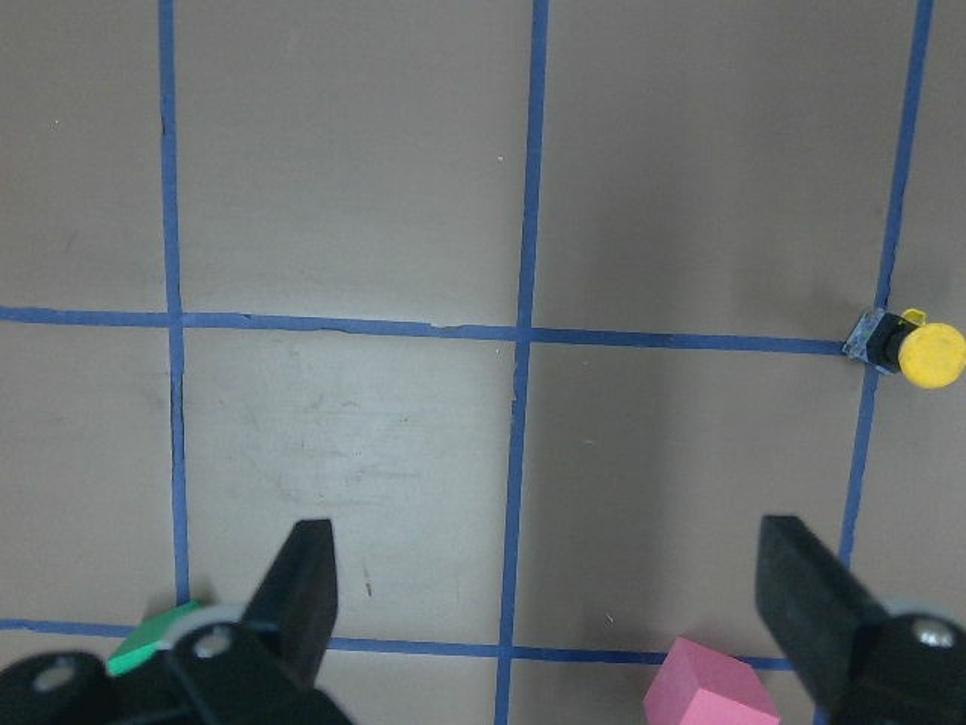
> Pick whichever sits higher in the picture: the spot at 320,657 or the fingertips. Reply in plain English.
In the picture, the fingertips appear higher than the spot at 320,657.
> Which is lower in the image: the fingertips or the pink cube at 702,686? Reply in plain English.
The pink cube at 702,686 is lower in the image.
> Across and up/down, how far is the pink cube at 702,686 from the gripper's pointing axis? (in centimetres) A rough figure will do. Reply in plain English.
In the tool frame, pointing the fingers straight at the pink cube at 702,686 calls for a shift of 12 centimetres right and 23 centimetres down.
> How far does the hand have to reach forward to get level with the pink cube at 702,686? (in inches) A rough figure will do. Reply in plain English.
The fingertips would come level with the pink cube at 702,686 after a forward move of 10 inches.
